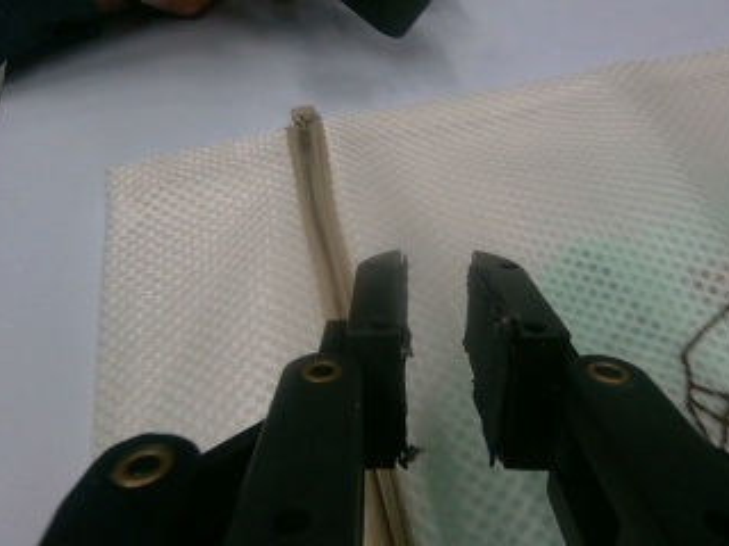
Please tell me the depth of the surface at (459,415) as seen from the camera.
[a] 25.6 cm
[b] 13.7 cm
b
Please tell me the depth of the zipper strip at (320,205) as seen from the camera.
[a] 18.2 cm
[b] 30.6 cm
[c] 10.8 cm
a
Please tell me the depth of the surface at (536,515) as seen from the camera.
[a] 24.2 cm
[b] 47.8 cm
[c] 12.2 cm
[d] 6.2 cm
c
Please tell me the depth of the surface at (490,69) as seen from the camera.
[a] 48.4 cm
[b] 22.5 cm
b
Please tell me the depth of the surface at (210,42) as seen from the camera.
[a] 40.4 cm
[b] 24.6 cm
b
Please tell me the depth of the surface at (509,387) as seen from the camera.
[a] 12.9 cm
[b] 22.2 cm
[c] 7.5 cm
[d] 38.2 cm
c
